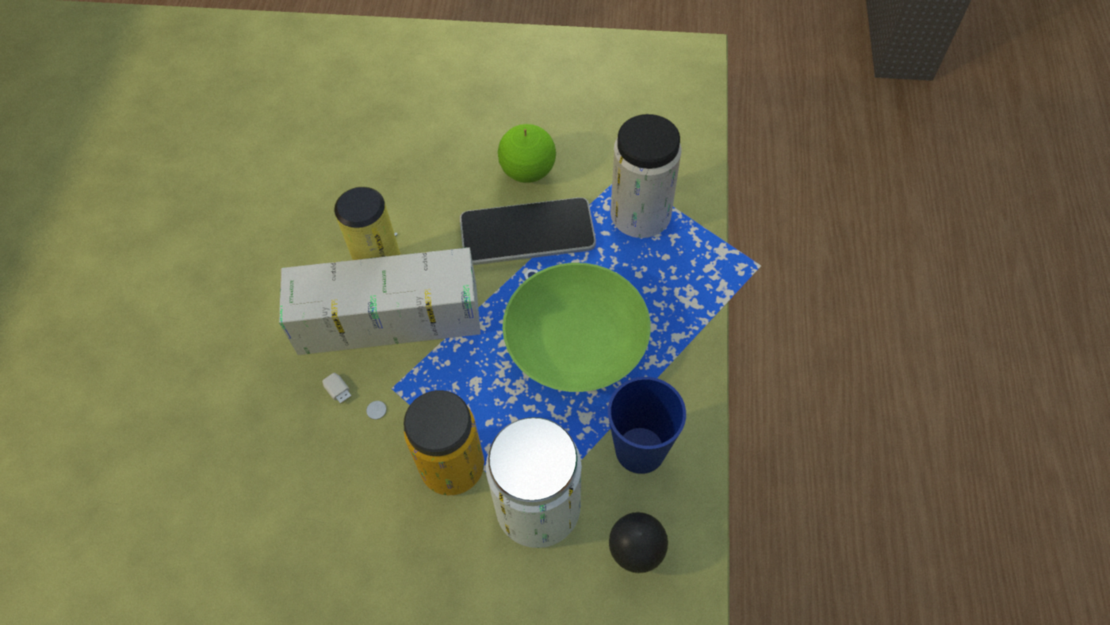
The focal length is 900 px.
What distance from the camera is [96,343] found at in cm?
101.1

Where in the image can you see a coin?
(376, 410)

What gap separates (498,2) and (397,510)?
176.8cm

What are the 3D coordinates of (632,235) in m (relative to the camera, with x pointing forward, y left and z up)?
(1.059, -0.091, 0.091)

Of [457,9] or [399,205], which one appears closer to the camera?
[399,205]

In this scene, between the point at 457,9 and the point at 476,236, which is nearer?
the point at 476,236

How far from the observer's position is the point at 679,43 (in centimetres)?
122.9

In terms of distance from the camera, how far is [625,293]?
1002 millimetres

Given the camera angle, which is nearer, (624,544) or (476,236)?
(624,544)

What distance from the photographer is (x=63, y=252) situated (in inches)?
42.29

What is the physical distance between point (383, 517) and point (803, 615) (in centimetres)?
95.5

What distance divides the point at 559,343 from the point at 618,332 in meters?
0.067

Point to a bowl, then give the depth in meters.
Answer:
(576,327), 1.004 meters

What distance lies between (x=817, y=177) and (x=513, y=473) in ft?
4.881

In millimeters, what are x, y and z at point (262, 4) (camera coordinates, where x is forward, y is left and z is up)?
(2371, 773, 815)

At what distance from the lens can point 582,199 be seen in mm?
1088

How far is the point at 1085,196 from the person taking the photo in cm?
200.5

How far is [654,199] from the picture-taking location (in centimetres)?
99.8

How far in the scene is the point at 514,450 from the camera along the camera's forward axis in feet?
2.589
